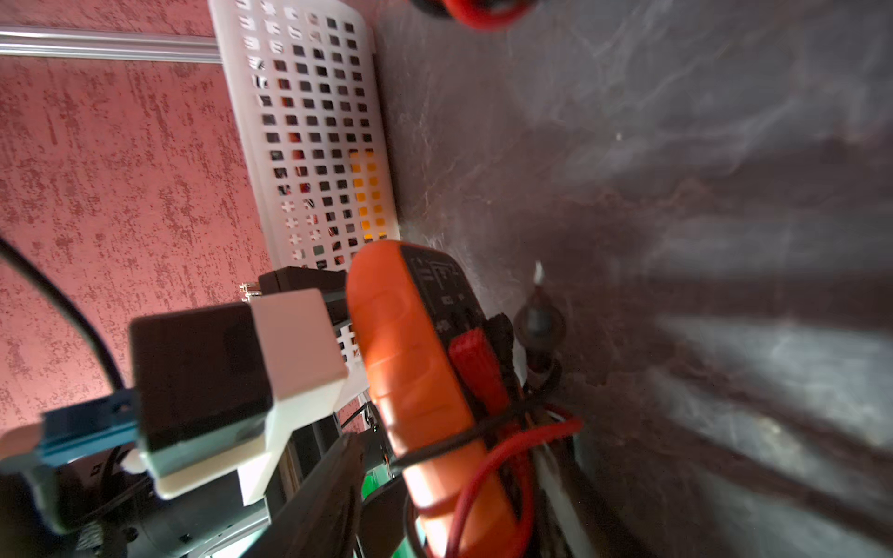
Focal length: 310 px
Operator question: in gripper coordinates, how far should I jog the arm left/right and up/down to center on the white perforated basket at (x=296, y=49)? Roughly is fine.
0.10 m left, 0.12 m up
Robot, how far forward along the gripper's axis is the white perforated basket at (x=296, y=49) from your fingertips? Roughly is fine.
0.18 m
